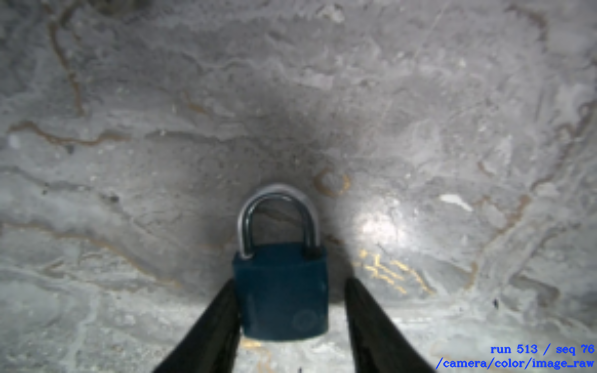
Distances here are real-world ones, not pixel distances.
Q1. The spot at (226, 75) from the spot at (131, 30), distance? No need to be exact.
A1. 3 cm

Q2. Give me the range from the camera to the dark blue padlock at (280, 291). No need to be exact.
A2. 8 cm

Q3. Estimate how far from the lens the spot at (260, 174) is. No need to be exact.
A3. 8 cm

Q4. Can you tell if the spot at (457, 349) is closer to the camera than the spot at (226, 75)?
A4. No

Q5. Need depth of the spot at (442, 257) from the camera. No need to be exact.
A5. 9 cm

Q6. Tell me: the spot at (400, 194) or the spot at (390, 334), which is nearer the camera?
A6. The spot at (390, 334)

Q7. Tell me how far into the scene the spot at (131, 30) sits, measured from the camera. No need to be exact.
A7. 7 cm

